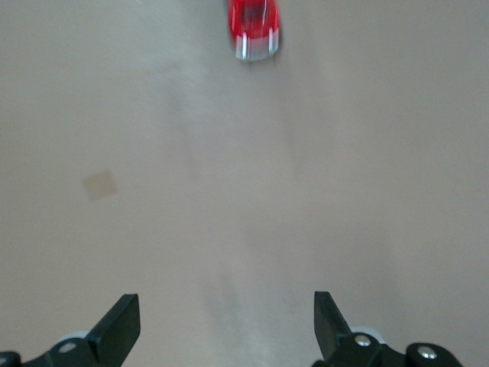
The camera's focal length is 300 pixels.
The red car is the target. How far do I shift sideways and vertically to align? Right 17 mm; up 207 mm.
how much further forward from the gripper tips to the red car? 125 mm.
